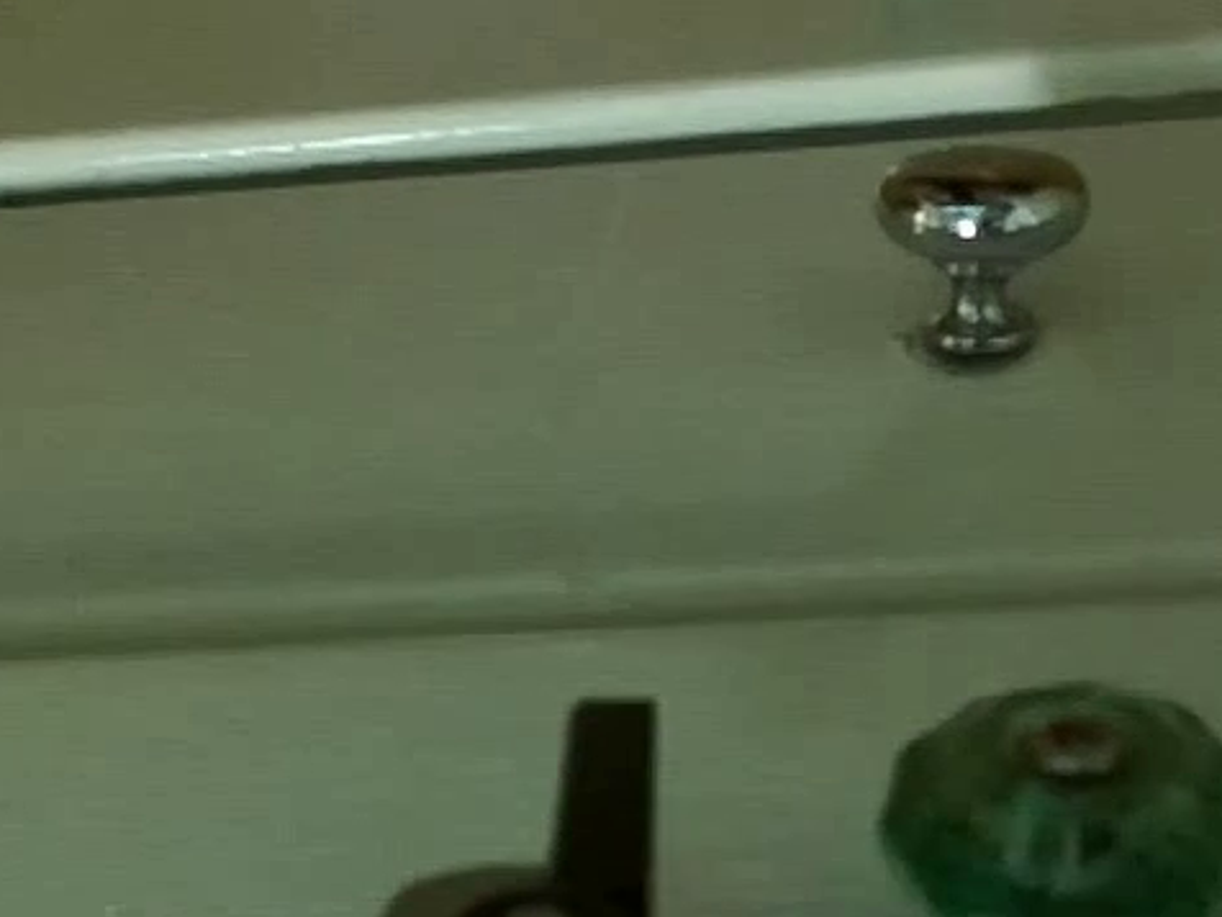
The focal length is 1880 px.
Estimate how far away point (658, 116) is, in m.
0.376
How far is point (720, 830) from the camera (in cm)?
19.1
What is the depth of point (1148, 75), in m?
0.367
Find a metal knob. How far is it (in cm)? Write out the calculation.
Pixel: (987, 204)
Edges: (984, 147), (984, 366)
Apparent size = 366 - 147 = 219 px
Physical size ≈ 3.2 cm
Distance = focal length * physical size / apparent size = 1880 * 3.2 / 219 = 27.5 cm
